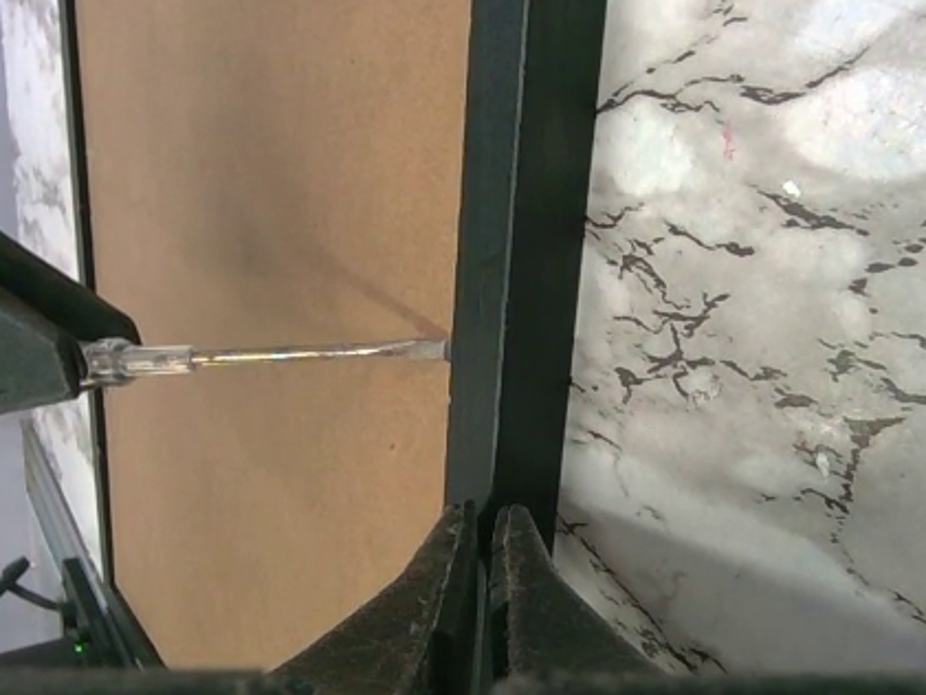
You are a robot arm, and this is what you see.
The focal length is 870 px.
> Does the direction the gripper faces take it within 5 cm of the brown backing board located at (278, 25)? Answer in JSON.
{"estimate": false}
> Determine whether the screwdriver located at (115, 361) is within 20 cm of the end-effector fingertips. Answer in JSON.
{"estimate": true}
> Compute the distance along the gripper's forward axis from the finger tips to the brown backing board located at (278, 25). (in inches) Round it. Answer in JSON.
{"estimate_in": 5}
